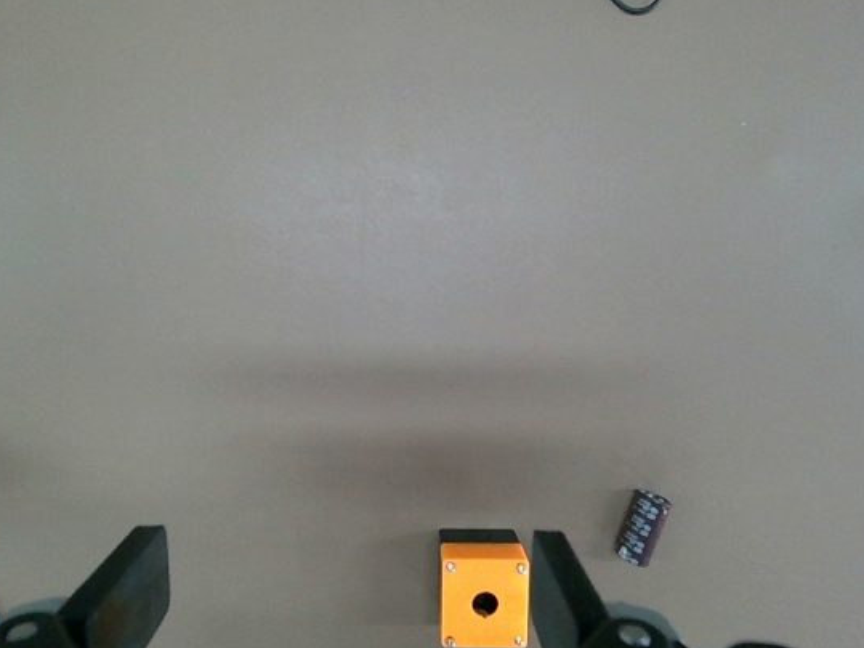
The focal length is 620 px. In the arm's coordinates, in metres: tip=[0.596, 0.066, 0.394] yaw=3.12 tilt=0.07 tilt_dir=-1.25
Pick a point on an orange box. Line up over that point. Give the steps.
Orange box: at (483, 592)
Spot straight below the gripper: (391, 365)
Offset right in the image ~ 0.075 m
Offset up in the image ~ -0.183 m
Image right, in the arm's axes = (cos(yaw), sin(yaw)) = (cos(3.12), sin(3.12)) = (-1.000, 0.022)
Image up, in the arm's axes = (-sin(yaw), cos(yaw)) = (-0.022, -1.000)
Move = offset right * image right + offset up * image up = 0.075 * (-1.000, 0.022) + (-0.183) * (-0.022, -1.000) = (-0.071, 0.185) m
Target = tip + move = (0.596, 0.066) + (-0.071, 0.185) = (0.525, 0.251) m
Length of the move = sqrt((-0.071)**2 + 0.185**2) = 0.198 m
Lined up before the move (within 0.02 m)? 0.198 >= 0.02, so no
